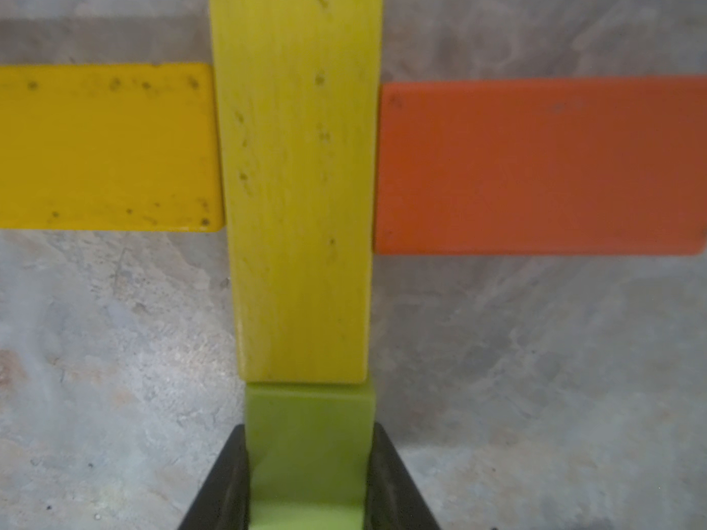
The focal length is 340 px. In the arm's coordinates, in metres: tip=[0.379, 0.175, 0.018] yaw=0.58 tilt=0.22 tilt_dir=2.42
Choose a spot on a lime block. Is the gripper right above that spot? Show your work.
Lime block: pixel (309, 452)
Spot straight below the gripper: (307, 438)
Gap right in the picture ≈ 0.001 m
Gap up in the picture ≈ 0.010 m (measured parallel to the ground, though from here the point appears below the landing spot)
Picture right, in the arm's axes = (cos(yaw), sin(yaw)) = (cos(0.58), sin(0.58)) = (0.836, 0.548)
Picture up, in the arm's axes = (-sin(yaw), cos(yaw)) = (-0.548, 0.836)
Move = gap right * picture right + gap up * picture up = 0.001 * (0.836, 0.548) + 0.010 * (-0.548, 0.836) = (-0.005, 0.009) m
Target = tip + move = (0.379, 0.175) + (-0.005, 0.009) = (0.374, 0.184) m
Distance to move = sqrt((-0.005)^2 + 0.009^2) = 0.010 m
Lined up (within 0.02 m)? 0.010 < 0.02, so yes
